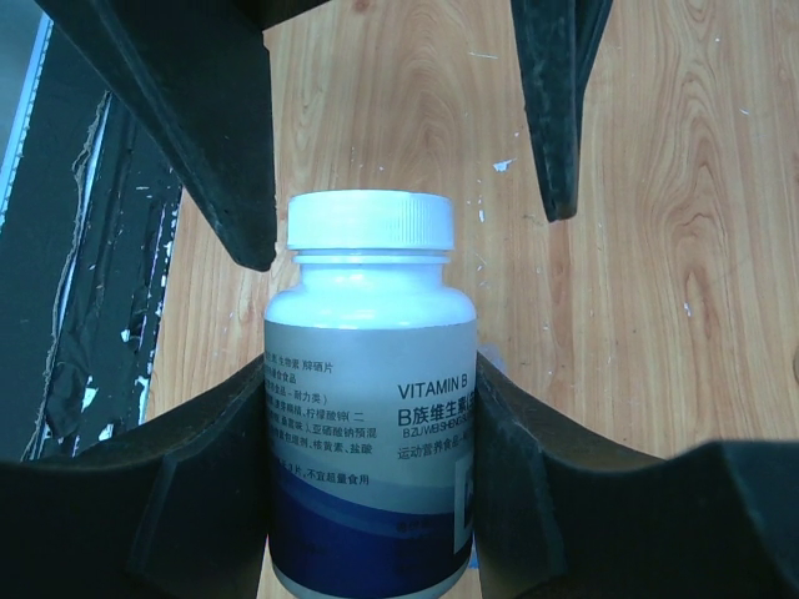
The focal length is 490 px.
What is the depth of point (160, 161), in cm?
34.7
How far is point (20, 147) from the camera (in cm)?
34.4
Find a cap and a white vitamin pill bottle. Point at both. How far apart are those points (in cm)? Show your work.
Cap: at (351, 219), depth ~ 9.7 cm
White vitamin pill bottle: at (370, 356), depth ~ 9.3 cm
Gap in the image plane ~ 2.7 cm
Depth gap = 9.7 - 9.3 = 0.4 cm
Straight-line distance = sqrt(gap in the image plane**2 + depth gap**2) = sqrt(2.7**2 + 0.4**2) = 2.7 cm
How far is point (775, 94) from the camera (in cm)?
36.7
